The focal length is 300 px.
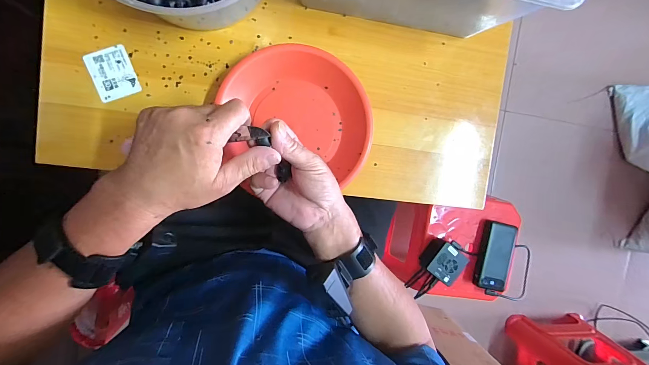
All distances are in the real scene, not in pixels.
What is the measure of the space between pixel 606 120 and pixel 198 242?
3.948 feet

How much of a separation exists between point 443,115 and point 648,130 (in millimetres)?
895

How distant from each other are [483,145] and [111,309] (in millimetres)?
780

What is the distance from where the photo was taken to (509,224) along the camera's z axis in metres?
0.681

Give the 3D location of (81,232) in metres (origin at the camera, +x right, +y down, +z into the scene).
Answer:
(-0.205, 0.042, 0.251)

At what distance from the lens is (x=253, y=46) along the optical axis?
386mm

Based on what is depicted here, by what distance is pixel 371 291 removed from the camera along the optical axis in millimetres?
356

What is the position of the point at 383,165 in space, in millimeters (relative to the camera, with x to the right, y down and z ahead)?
(84, -24, 422)

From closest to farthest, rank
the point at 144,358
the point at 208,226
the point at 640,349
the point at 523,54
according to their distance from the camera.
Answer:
the point at 144,358
the point at 208,226
the point at 640,349
the point at 523,54

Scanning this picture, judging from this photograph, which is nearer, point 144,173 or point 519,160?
point 144,173

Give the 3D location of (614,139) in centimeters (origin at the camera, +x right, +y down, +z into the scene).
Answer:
(90.5, -13.4, 92.9)

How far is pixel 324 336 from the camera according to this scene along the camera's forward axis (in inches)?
13.32

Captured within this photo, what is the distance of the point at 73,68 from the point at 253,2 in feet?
0.759

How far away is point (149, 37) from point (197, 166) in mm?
228

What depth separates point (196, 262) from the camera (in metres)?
0.448

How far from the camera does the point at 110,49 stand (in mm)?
364

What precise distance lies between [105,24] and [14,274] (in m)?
0.291

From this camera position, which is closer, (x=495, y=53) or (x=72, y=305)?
(x=72, y=305)

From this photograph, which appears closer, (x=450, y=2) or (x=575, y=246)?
(x=450, y=2)

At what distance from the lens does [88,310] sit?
27.15 inches

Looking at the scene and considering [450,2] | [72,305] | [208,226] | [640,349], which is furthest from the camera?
[640,349]

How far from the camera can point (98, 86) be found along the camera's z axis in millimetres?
364

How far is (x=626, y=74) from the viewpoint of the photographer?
35.00 inches
